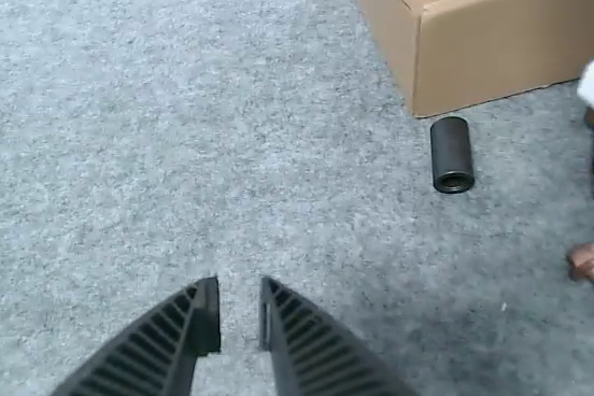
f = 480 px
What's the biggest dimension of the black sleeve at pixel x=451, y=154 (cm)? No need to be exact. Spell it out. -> four centimetres
